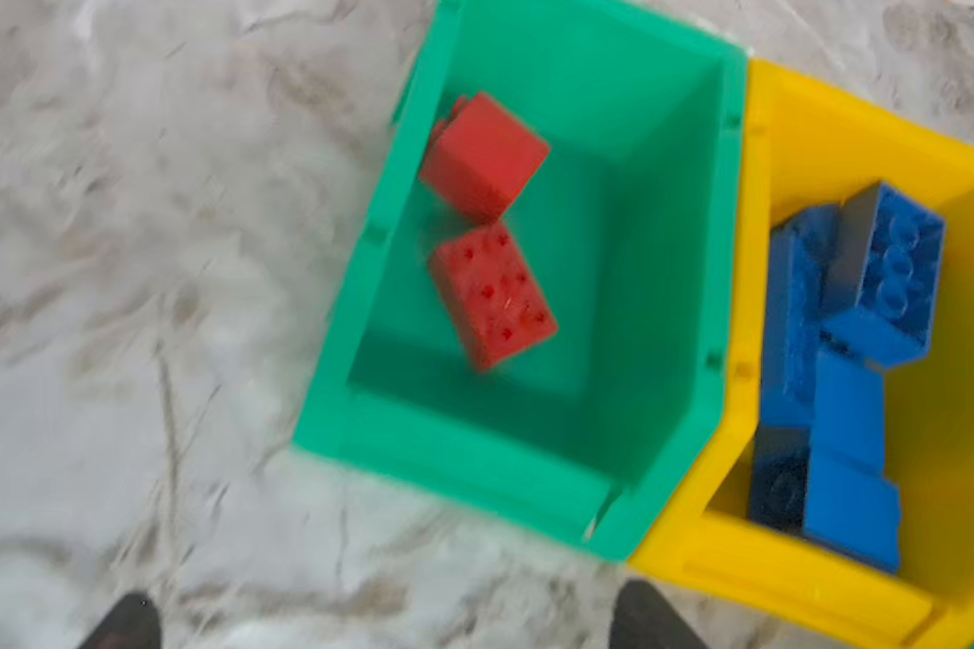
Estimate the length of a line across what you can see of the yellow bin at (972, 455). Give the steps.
True size ≈ 18.3 cm
Edges: (829, 634), (948, 139)
Size in pixels = √((948 - 829)² + (634 - 139)²) = 509 px
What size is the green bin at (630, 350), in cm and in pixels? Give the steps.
True size ≈ 18.2 cm
Edges: (472, 503), (650, 12)
Size in pixels = √((650 - 472)² + (503 - 12)²) = 522 px
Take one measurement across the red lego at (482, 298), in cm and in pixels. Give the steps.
True size ≈ 3.5 cm
Edges: (450, 315), (529, 274)
Size in pixels = √((529 - 450)² + (315 - 274)²) = 89 px
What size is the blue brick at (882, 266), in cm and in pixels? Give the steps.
True size ≈ 7.1 cm
Edges: (869, 361), (894, 190)
Size in pixels = √((894 - 869)² + (361 - 190)²) = 173 px
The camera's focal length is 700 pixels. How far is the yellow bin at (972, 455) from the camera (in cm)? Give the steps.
Depth = focal length · true size / size in pixels = 700 · 18.3 / 509 = 25.2 cm
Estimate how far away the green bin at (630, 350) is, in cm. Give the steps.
Depth = focal length · true size / size in pixels = 700 · 18.2 / 522 = 24.4 cm
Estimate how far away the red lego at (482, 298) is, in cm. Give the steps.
Depth = focal length · true size / size in pixels = 700 · 3.5 / 89 = 27.5 cm
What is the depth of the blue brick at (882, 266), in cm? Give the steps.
Depth = focal length · true size / size in pixels = 700 · 7.1 / 173 = 28.7 cm
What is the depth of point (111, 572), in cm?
23.3
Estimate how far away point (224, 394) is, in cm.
26.1
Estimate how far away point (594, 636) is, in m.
0.259
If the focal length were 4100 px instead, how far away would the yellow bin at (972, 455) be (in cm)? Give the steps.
Depth = focal length · true size / size in pixels = 4100 · 18.3 / 509 = 147.4 cm
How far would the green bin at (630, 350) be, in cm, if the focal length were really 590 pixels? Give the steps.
Depth = focal length · true size / size in pixels = 590 · 18.2 / 522 = 20.6 cm
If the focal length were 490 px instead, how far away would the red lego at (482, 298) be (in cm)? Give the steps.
Depth = focal length · true size / size in pixels = 490 · 3.5 / 89 = 19.3 cm
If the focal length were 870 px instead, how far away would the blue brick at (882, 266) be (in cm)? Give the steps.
Depth = focal length · true size / size in pixels = 870 · 7.1 / 173 = 35.7 cm
